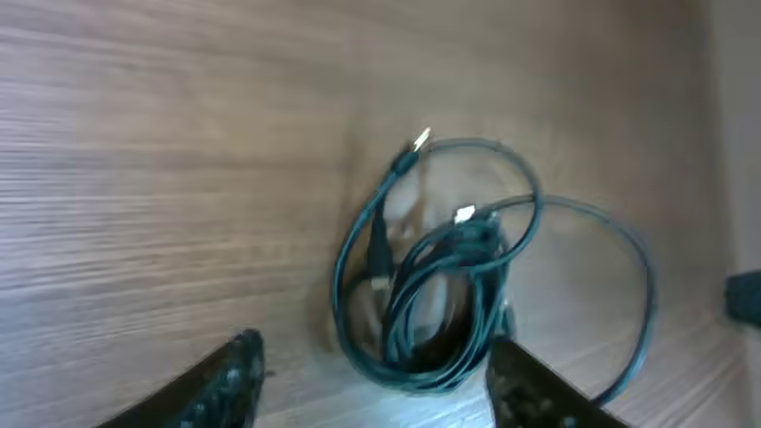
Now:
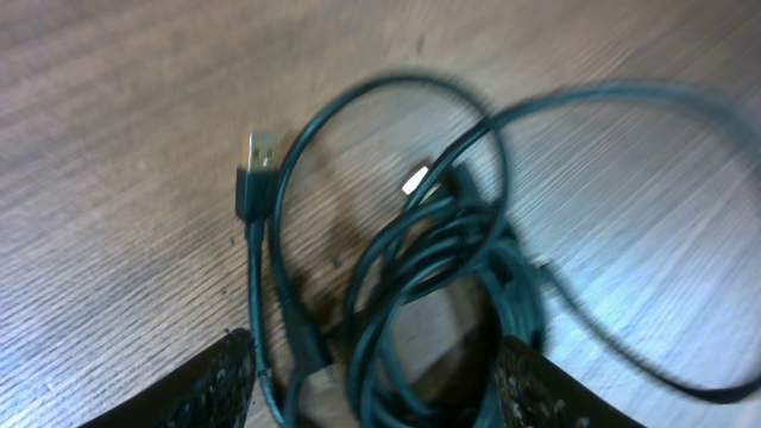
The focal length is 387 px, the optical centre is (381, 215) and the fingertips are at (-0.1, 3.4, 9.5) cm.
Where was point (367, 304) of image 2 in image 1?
[421, 260]
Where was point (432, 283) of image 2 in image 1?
[459, 264]
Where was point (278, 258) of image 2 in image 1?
[382, 203]
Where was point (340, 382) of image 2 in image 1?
[390, 292]
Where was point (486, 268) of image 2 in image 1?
[481, 285]
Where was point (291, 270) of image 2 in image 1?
[384, 216]
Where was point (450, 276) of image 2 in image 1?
[467, 266]
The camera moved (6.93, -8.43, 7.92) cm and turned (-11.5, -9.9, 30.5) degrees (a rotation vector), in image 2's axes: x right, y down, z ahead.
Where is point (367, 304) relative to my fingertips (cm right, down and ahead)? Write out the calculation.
In image 1: (421, 260)
Lens distortion: small
Corrected for the turn = (421, 260) rotated by (11.5, 9.9, -30.5) degrees = (485, 140)
Shift in y = 140 - 304 = -164 px
Pixels from centre = 140 - 215 = -75 px
Depth = (focal length × move down - pixels from centre × move ahead) / shift = (387 × (-8.43) - (-75) × 7.92) / (-164) = (-3262.41 - (-594)) / (-164) = -2668.41 / (-164) = 16.3 cm
Right of the camera = (x - centre x) × depth / focal length = (367 - 381) × 16.3 / 387 = -0.6 cm
Down from the camera = (y - centre y) × depth / focal length = (304 - 215) × 16.3 / 387 = 3.7 cm
From the fingertips = (right, down, depth) - fingertips = (-0.6, 3.7, 16.3) - (-0.1, 3.4, 9.5) = (-0.5, 0.3, 6.8) cm
Would the fingertips close on that exact spot? no
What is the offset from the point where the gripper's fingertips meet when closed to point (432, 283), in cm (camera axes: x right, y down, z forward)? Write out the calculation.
In image 1: (459, 264)
Lens distortion: small
Corrected for the turn = (459, 264) rotated by (11.5, 9.9, -30.5) degrees = (524, 123)
Shift in y = 123 - 283 = -160 px
Pixels from centre = 123 - 215 = -92 px
Depth = (focal length × move down - pixels from centre × move ahead) / shift = (387 × (-8.43) - (-92) × 7.92) / (-160) = (-3262.41 - (-728.64)) / (-160) = -2533.77 / (-160) = 15.8 cm
Right of the camera = (x - centre x) × depth / focal length = (432 - 381) × 15.8 / 387 = 2.1 cm
Down from the camera = (y - centre y) × depth / focal length = (283 - 215) × 15.8 / 387 = 2.8 cm
From the fingertips = (right, down, depth) - fingertips = (2.1, 2.8, 15.8) - (-0.1, 3.4, 9.5) = (2.2, -0.6, 6.3) cm
Would the fingertips close on that exact spot? no
